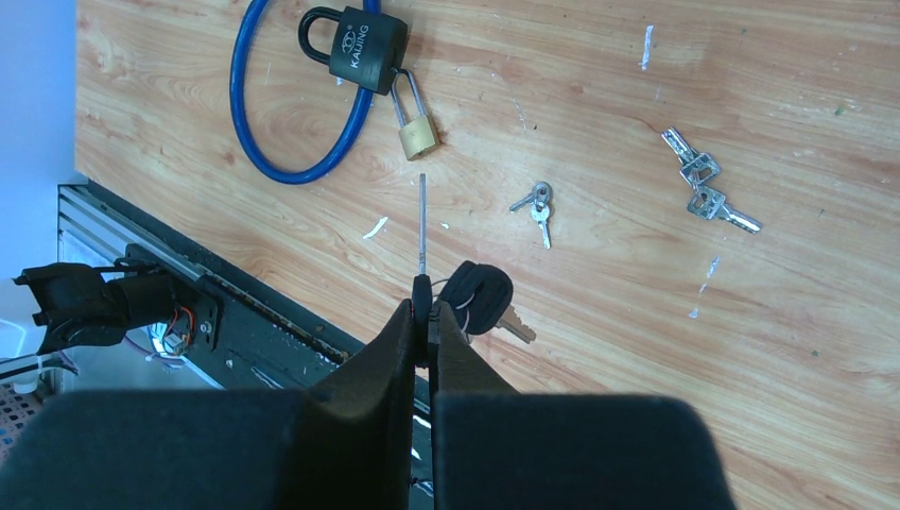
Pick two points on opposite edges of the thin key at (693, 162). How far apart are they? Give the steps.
True span ≈ 4.0 cm
Edges: (667, 129), (708, 181)
Span in pixels = √((708 - 667)² + (181 - 129)²) = 66 px
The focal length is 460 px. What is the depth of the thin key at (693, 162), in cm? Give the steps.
Depth = focal length · true span / span in pixels = 460 · 4.0 / 66 = 27.9 cm
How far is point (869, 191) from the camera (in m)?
0.24
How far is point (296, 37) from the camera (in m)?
0.42
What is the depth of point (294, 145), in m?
0.44
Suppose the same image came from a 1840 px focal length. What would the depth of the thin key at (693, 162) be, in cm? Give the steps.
Depth = focal length · true span / span in pixels = 1840 · 4.0 / 66 = 111.5 cm
